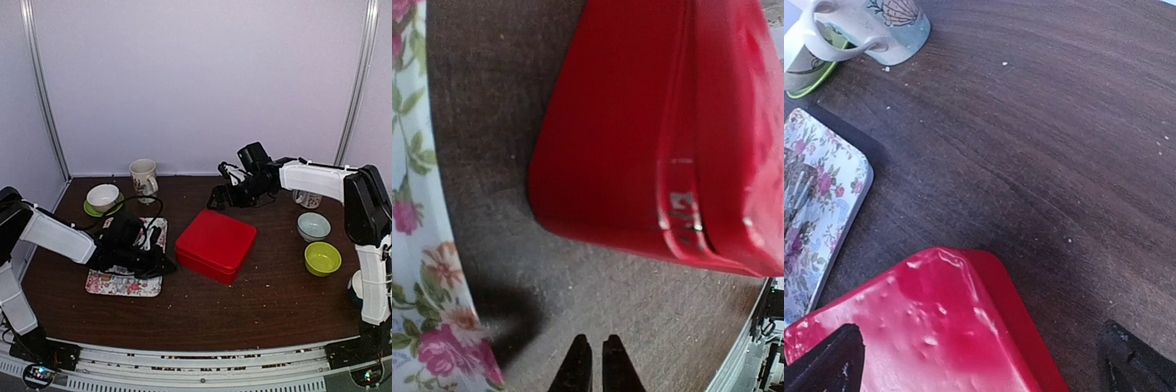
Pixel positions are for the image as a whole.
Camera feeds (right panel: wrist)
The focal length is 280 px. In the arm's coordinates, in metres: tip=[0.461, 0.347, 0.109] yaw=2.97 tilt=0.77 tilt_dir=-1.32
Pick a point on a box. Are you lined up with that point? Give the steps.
Box: at (930, 326)
Where the gripper would land if it went straight down: (1001, 328)
Offset right in the picture ~ -0.035 m
Offset up in the picture ~ -0.001 m
Picture right, in the arm's axes = (cos(yaw), sin(yaw)) = (cos(2.97), sin(2.97)) = (-0.985, 0.171)
Picture up, in the arm's axes = (-sin(yaw), cos(yaw)) = (-0.171, -0.985)
Move = offset right * picture right + offset up * picture up = -0.035 * (-0.985, 0.171) + (-0.001) * (-0.171, -0.985) = (0.035, -0.005) m
Target = tip + move = (0.461, 0.347) + (0.035, -0.005) = (0.496, 0.342) m
Distance to move = sqrt(0.035**2 + (-0.005)**2) = 0.035 m
Lined up (within 0.02 m)? 0.035 >= 0.02, so no
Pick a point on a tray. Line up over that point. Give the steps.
Tray: at (830, 175)
Where the gripper would land if it went straight down: (1001, 328)
Offset right in the picture ~ -0.200 m
Offset up in the picture ~ 0.122 m
Picture right, in the arm's axes = (cos(yaw), sin(yaw)) = (cos(2.97), sin(2.97)) = (-0.985, 0.171)
Picture up, in the arm's axes = (-sin(yaw), cos(yaw)) = (-0.171, -0.985)
Move = offset right * picture right + offset up * picture up = -0.200 * (-0.985, 0.171) + 0.122 * (-0.171, -0.985) = (0.176, -0.154) m
Target = tip + move = (0.461, 0.347) + (0.176, -0.154) = (0.637, 0.193) m
Distance to move = sqrt(0.176**2 + (-0.154)**2) = 0.234 m
Already lined up (within 0.02 m)? 0.234 >= 0.02, so no
